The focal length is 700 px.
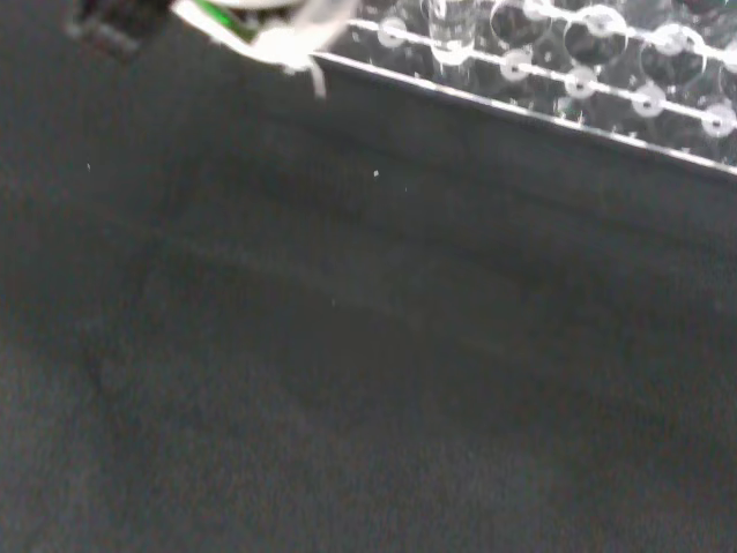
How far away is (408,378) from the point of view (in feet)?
0.799

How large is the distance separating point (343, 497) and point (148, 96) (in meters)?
0.169

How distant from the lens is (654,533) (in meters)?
0.224

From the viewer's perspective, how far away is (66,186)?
0.902ft

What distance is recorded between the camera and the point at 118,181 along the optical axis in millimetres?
273

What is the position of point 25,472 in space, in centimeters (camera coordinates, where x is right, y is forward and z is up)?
(-12.2, 25.4, -7.0)

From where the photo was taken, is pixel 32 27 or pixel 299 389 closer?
pixel 299 389

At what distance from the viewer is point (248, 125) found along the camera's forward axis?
270 millimetres

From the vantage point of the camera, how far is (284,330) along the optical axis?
25.3 centimetres

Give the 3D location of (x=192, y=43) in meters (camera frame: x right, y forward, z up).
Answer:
(-0.069, 0.280, 0.092)

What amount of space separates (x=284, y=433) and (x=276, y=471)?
13 mm

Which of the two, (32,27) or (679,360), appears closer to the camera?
(679,360)

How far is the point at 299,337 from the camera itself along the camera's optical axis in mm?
251

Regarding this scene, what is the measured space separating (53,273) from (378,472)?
0.467 feet

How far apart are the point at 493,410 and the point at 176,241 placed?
0.429 ft

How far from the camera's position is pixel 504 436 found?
23.6 centimetres

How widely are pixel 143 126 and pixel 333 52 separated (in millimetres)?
79

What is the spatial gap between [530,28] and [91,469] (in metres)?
0.221

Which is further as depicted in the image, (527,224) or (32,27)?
(32,27)

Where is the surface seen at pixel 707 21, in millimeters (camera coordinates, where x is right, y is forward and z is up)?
(114, 240, 86)

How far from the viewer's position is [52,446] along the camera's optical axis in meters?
0.254
